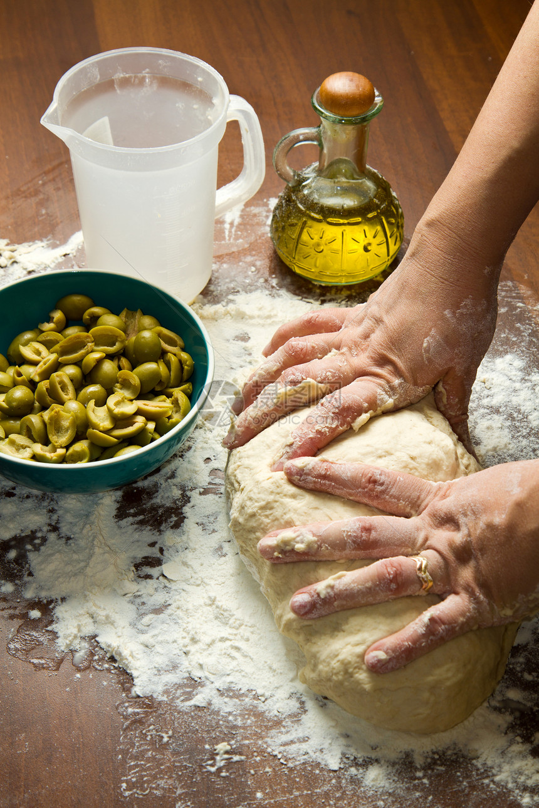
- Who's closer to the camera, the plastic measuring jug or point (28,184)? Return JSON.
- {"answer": "plastic measuring jug"}
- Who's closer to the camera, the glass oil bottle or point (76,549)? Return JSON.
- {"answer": "point (76,549)"}
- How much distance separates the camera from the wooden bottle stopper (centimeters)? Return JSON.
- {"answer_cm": 70.6}
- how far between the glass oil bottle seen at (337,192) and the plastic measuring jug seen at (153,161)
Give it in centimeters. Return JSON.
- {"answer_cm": 15.0}
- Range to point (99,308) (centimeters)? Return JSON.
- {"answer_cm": 71.3}
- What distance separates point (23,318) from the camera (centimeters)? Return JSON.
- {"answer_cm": 71.7}
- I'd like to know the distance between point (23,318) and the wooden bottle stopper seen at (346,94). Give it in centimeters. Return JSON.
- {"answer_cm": 27.0}
